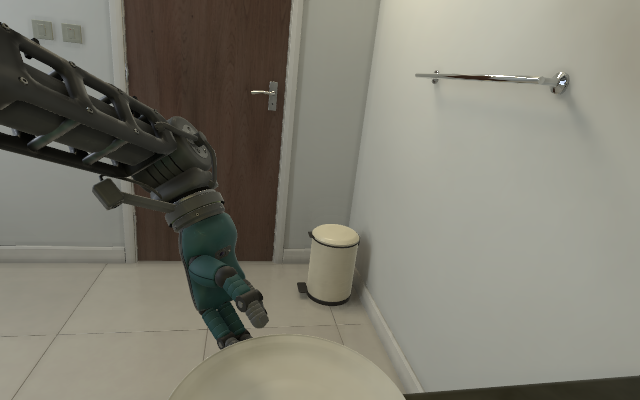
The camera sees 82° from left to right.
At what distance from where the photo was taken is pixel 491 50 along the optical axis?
105.2 centimetres

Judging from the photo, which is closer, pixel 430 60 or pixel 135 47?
pixel 430 60

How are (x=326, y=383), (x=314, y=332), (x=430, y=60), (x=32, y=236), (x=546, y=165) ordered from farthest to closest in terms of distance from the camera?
(x=32, y=236) > (x=314, y=332) > (x=430, y=60) > (x=546, y=165) > (x=326, y=383)

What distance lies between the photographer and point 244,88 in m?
1.958

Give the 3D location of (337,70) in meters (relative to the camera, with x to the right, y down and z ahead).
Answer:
(0.095, -0.704, 2.015)

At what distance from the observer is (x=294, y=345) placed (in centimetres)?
37.1

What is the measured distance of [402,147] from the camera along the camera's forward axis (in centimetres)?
160.7

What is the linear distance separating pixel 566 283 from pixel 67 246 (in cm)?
229.6

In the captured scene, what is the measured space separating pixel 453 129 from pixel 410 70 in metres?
0.461

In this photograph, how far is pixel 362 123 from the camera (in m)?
2.139

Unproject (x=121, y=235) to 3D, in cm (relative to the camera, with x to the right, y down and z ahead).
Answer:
(-111.8, 20.0, 208.9)

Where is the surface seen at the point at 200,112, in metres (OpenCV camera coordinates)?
(-0.630, -0.461, 1.956)

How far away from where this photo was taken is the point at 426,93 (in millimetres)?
1415

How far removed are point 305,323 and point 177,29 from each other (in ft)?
5.119

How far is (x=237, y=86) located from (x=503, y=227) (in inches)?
58.80

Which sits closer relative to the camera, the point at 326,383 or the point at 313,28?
the point at 326,383

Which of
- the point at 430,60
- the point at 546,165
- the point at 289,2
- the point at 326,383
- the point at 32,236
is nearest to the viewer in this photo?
the point at 326,383

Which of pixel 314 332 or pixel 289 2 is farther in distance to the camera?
pixel 289 2

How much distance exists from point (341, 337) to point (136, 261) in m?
1.276

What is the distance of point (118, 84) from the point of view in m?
1.826

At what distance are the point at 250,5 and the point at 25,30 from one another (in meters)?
1.030

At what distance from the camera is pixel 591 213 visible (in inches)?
28.92

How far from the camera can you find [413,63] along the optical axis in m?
1.534
